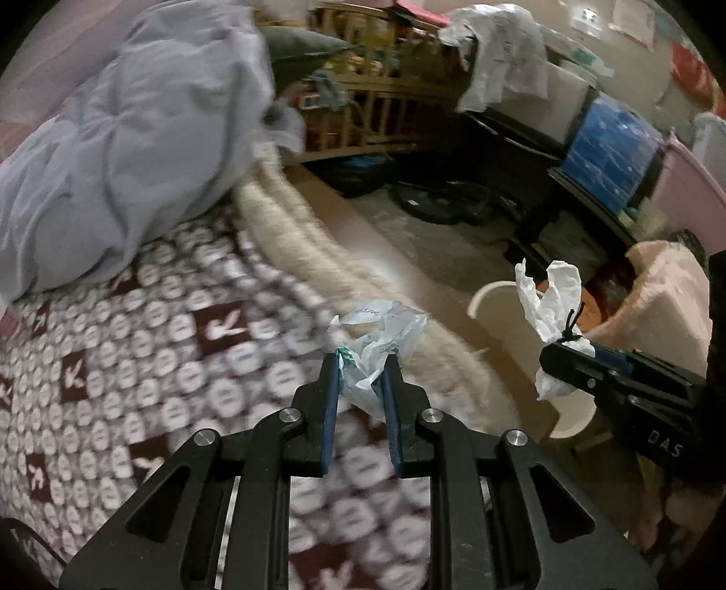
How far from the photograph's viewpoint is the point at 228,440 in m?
0.069

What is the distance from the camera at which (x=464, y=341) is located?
0.231 m

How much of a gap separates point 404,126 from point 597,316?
3.443 feet

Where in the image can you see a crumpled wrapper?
[381,341]

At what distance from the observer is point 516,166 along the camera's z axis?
107.9 centimetres

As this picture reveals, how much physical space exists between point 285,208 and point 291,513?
252 millimetres

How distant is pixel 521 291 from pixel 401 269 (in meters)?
0.137

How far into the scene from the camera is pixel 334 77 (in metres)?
0.720

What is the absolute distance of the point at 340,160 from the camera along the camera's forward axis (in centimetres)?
102.6

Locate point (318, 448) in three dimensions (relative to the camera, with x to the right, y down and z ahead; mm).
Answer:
(-11, 42, 69)

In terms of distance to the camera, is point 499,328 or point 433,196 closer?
point 499,328

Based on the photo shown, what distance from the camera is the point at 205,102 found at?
193mm

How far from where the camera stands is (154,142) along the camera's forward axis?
18.3 cm

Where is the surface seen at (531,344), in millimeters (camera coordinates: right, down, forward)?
(327, 91, 456)

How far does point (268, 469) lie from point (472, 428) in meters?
0.150

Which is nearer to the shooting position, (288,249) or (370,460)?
(370,460)

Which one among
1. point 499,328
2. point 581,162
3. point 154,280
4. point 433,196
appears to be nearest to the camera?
point 154,280

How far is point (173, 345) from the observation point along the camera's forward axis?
0.668ft
